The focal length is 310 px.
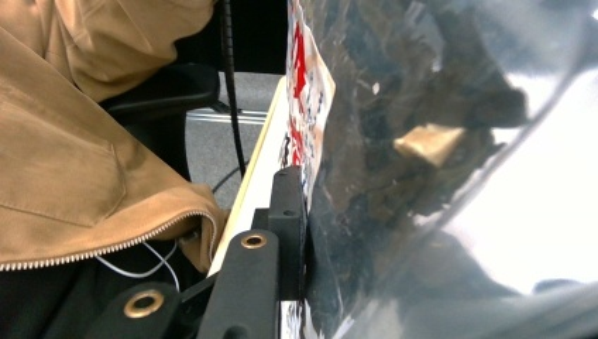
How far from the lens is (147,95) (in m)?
0.370

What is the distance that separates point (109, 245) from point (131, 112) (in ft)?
0.610

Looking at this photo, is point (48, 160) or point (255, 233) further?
point (48, 160)

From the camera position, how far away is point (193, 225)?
316 millimetres

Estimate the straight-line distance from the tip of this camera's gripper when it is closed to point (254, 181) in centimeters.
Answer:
18.8

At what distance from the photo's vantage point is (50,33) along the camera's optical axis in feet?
1.020

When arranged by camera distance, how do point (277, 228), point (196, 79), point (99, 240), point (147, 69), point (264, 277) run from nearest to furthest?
1. point (264, 277)
2. point (277, 228)
3. point (99, 240)
4. point (147, 69)
5. point (196, 79)

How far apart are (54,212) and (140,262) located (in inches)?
3.27

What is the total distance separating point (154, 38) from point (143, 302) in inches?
12.24

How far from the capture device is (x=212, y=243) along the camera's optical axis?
278 mm

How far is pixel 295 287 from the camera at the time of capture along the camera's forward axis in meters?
0.087

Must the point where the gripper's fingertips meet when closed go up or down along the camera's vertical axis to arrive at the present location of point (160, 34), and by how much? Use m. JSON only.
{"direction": "up", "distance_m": 0.140}

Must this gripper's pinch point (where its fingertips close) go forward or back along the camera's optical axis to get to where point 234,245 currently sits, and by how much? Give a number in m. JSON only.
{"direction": "back", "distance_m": 0.035}

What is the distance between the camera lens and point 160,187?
1.214ft

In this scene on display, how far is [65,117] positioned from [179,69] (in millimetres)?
142

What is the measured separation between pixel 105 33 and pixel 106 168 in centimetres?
13.2

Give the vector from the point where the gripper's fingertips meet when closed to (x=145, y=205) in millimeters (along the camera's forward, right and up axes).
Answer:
(168, -149, -26)

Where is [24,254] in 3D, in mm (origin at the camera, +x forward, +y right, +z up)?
(212, -191, -59)

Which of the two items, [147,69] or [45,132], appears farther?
[147,69]

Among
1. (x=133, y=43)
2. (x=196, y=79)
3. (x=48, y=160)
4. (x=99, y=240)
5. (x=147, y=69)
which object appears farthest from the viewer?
(x=196, y=79)

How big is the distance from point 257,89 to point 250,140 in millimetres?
366

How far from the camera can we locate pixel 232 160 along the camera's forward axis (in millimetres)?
1265

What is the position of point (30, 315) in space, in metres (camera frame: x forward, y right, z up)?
(0.212, -0.186, -0.101)

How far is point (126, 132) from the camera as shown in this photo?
1.233 feet

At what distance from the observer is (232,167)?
1.246 m

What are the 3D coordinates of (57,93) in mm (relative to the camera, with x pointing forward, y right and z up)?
(310, -246, 77)

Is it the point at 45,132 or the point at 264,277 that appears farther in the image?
the point at 45,132
